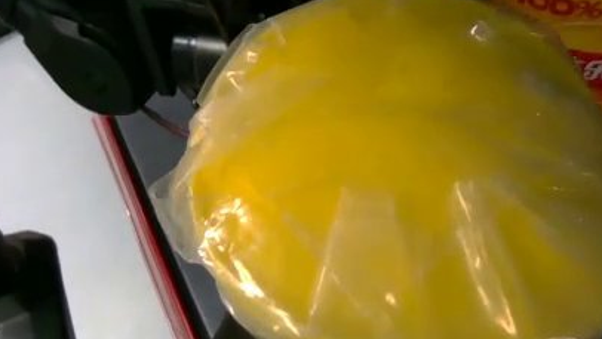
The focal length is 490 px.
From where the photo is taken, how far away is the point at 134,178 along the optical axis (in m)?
0.400

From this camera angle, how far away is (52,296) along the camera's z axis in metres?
0.578

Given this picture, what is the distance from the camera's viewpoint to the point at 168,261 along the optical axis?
34.0 cm

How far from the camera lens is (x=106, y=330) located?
4.796ft

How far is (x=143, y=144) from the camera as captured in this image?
1.347 ft

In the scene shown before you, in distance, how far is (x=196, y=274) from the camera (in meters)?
0.326

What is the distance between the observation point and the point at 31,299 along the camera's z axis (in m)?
0.570
